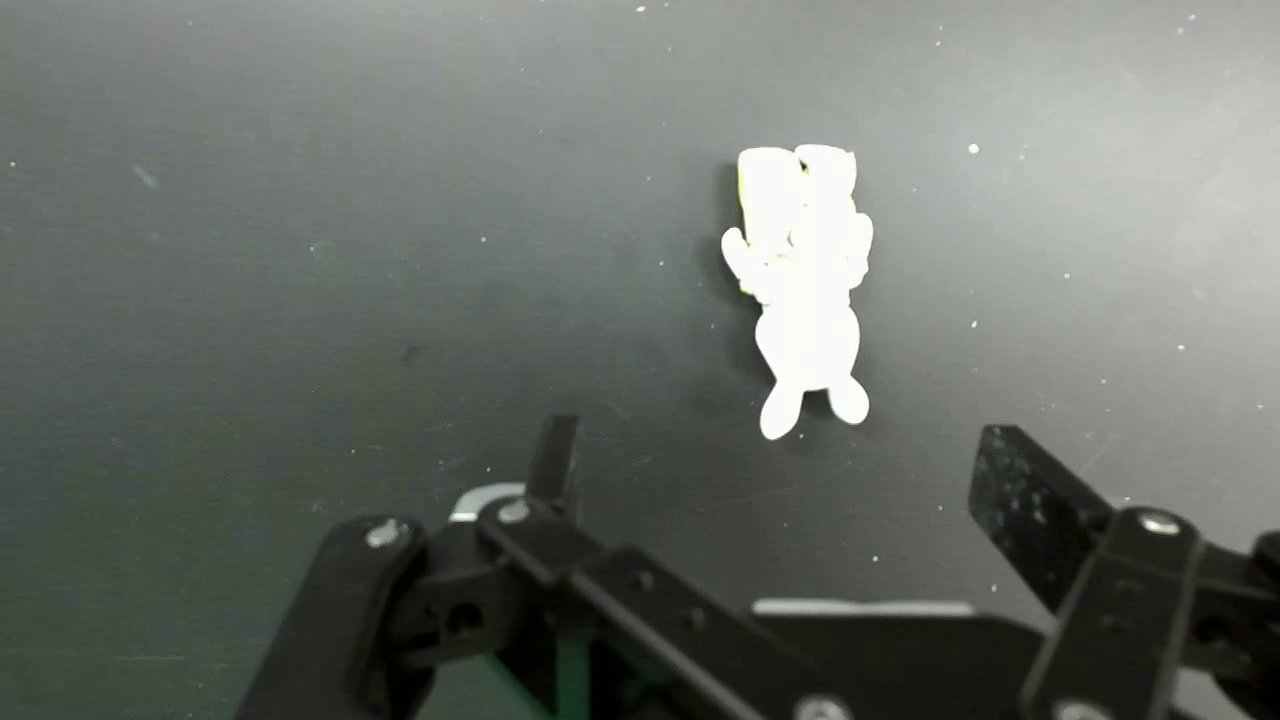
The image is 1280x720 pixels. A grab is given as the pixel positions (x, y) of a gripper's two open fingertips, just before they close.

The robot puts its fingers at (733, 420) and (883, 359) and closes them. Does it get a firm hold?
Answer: Yes

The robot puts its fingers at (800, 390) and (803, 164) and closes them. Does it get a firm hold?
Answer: No

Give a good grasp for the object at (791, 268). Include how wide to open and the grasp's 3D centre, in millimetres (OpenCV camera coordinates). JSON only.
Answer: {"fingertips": [[711, 307], [905, 266]], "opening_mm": 68, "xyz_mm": [57, -27, 256]}

